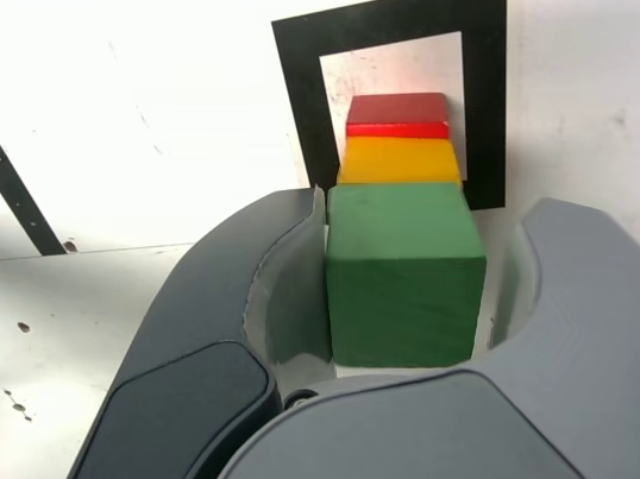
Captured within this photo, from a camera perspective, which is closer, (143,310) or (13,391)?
(143,310)

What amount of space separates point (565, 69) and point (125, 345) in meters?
0.325

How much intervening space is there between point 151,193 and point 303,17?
129mm

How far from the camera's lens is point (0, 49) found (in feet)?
0.743

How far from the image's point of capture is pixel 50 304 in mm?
330

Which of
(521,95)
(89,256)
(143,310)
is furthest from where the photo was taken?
(143,310)

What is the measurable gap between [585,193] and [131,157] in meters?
0.235

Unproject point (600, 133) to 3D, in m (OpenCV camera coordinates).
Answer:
(0.127, -0.048, 0.209)

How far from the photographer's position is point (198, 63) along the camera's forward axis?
217 mm

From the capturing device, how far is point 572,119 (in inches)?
8.16

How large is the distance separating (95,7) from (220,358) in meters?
0.204

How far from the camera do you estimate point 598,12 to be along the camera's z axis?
18.3cm

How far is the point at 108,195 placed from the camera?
0.877 ft

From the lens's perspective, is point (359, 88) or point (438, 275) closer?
point (438, 275)

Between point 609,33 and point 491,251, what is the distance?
11.4 cm

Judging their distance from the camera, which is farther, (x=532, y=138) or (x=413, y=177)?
(x=532, y=138)

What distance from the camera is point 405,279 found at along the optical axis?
0.117m

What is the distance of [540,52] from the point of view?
0.636 feet

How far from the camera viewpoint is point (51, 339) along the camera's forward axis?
0.352 metres

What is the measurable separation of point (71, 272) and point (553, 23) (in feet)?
1.009

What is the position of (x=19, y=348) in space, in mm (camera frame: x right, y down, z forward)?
(-238, 87, 365)

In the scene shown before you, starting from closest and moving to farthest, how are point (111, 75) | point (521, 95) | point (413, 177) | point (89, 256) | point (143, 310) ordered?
point (413, 177) → point (521, 95) → point (111, 75) → point (89, 256) → point (143, 310)

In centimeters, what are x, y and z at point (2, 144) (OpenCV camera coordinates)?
(-17.8, -5.4, 25.8)
